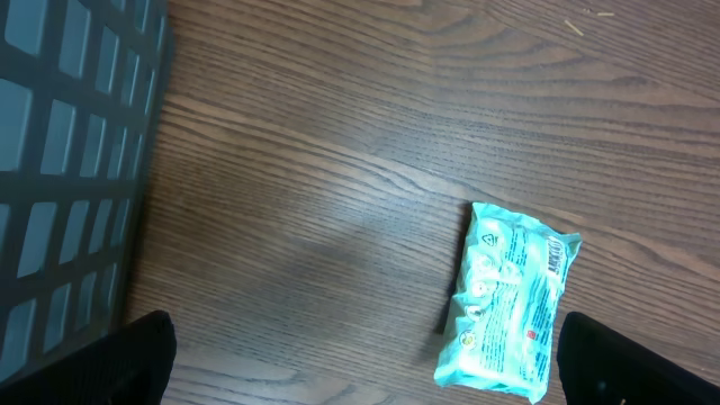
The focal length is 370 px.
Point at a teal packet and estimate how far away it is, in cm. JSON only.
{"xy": [519, 257], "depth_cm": 25.0}
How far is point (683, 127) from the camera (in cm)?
28.9
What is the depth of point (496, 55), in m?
0.274
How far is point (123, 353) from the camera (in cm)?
7.4
